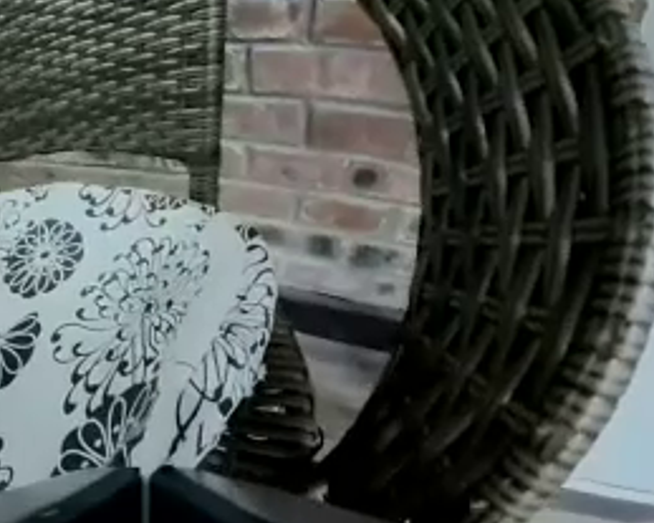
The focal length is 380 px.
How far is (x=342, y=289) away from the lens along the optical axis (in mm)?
619

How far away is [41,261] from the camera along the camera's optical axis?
23.2 centimetres

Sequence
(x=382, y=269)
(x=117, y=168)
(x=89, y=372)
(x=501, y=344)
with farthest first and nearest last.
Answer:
1. (x=382, y=269)
2. (x=117, y=168)
3. (x=89, y=372)
4. (x=501, y=344)

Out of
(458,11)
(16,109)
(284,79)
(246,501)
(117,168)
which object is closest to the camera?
(246,501)

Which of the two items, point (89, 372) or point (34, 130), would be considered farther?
point (34, 130)

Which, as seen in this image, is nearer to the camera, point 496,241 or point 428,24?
point 496,241

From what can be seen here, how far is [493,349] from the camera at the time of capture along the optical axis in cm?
10.5

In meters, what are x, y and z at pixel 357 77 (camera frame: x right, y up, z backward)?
(0.039, 0.181, -0.388)

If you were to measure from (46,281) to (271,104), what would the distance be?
0.30 meters

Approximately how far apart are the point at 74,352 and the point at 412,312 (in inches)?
7.19

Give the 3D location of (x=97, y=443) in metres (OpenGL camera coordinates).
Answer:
(-0.107, -0.093, -0.154)

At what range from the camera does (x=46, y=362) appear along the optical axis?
6.97 inches

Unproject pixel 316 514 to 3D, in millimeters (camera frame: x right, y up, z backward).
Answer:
(2, -55, -79)

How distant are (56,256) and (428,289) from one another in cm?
25.5

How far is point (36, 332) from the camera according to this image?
0.624ft

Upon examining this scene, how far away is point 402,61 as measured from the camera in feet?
0.50

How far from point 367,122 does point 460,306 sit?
1.119ft

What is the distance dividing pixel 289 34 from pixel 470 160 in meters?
0.31

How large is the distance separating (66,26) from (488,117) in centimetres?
28.5

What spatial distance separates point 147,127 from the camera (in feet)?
0.86

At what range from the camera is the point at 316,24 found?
35.3cm

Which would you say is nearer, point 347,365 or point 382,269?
point 382,269

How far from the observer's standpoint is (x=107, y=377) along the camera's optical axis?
17.9 cm
